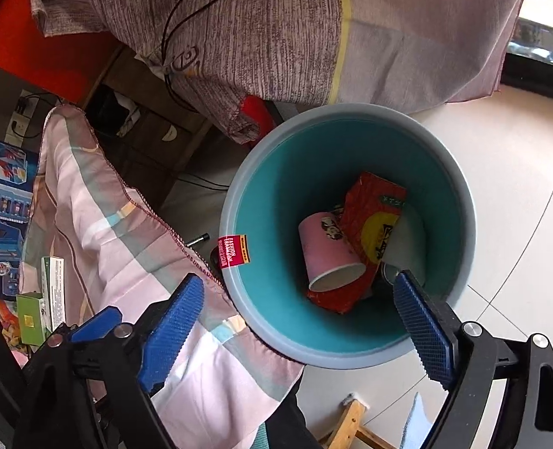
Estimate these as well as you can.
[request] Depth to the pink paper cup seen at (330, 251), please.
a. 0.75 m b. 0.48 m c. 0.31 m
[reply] c
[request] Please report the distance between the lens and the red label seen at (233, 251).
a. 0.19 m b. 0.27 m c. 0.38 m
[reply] b
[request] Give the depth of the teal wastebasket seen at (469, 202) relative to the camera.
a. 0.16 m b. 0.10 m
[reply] a
